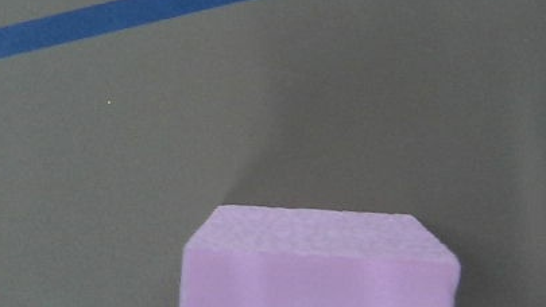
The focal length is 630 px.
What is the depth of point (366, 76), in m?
0.199
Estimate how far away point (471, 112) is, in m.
0.196
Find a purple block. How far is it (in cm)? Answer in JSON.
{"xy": [298, 295], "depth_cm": 13.3}
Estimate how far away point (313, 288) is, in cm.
13.3
